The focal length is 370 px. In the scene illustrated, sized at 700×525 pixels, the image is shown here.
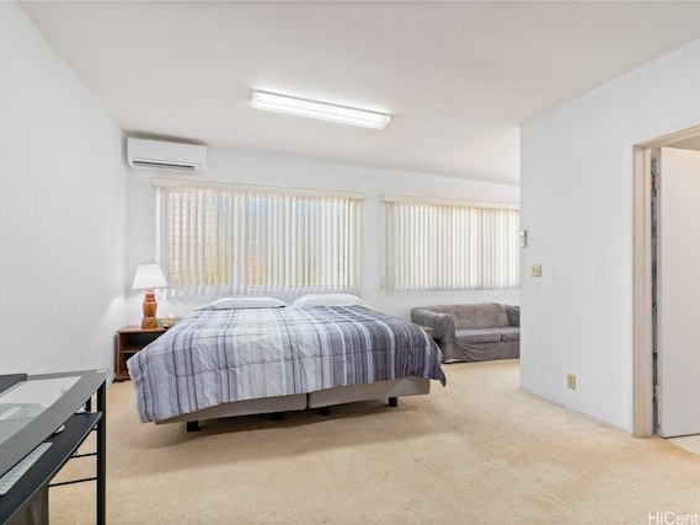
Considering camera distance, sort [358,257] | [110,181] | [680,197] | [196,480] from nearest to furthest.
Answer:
1. [196,480]
2. [680,197]
3. [110,181]
4. [358,257]

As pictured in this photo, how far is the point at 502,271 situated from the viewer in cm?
571

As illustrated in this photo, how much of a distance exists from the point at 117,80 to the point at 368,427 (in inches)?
124

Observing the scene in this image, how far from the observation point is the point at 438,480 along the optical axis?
198 centimetres

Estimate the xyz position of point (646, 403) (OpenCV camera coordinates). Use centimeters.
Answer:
(204, 97, 252)

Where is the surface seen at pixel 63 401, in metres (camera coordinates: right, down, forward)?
(-0.96, 0.47, 1.26)

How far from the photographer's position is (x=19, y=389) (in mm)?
1344

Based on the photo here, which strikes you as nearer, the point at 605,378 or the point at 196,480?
the point at 196,480

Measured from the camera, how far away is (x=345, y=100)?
3.04 metres

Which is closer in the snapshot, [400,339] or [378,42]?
[378,42]

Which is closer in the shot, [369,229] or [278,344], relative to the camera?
[278,344]

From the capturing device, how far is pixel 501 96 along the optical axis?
2.95m

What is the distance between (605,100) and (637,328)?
66.3 inches

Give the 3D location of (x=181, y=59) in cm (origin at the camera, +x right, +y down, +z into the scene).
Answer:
(-111, -134, 247)

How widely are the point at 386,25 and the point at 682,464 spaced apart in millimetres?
3052

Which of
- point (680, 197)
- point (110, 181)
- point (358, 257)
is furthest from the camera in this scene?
point (358, 257)

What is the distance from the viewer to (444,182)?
17.9 ft

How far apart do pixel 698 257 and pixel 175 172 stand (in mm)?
4867

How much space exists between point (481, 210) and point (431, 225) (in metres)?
0.90

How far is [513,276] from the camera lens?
5770 millimetres

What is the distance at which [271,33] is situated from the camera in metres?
2.19

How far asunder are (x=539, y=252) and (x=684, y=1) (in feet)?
6.32

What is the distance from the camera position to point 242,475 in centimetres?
206
